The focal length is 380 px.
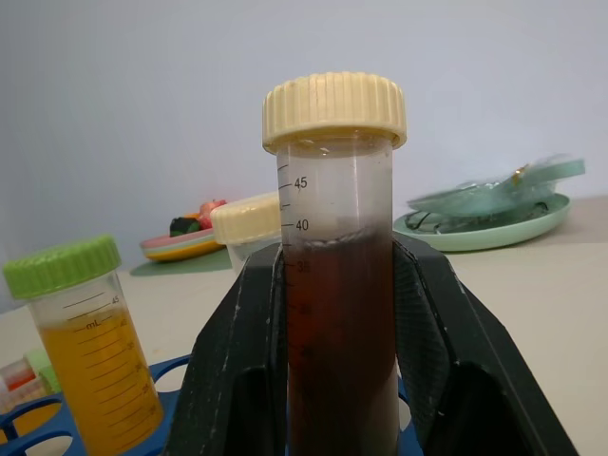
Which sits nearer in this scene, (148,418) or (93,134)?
(148,418)

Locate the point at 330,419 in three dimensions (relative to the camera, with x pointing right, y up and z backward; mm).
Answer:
(7, -43, -82)

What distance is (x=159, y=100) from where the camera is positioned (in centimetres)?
77.7

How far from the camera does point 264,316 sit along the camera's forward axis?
0.064 metres

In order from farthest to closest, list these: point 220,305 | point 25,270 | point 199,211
point 199,211, point 25,270, point 220,305

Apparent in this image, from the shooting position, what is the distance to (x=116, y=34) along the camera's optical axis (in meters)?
0.774

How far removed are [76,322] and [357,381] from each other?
0.100 metres

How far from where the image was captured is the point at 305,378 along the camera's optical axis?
0.276ft

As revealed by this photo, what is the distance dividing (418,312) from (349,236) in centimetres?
2.1

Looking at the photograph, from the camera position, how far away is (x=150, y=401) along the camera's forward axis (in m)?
0.140

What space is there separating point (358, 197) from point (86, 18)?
0.955m

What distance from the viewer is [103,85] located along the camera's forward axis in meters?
0.815

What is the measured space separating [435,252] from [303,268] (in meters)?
0.029

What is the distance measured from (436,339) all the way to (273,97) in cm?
5.8

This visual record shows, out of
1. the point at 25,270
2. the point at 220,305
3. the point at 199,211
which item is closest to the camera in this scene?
the point at 220,305

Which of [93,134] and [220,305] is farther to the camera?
[93,134]

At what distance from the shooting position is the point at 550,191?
38.6cm

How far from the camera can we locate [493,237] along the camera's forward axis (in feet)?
1.182

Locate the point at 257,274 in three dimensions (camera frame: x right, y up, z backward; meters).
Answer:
(-0.008, -0.010, -0.076)

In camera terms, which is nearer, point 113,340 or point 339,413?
point 339,413

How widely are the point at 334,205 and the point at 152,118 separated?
2.674 ft

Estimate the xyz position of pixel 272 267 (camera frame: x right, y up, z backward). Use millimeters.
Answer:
(-6, -8, -78)

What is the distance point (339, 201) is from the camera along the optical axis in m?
0.079
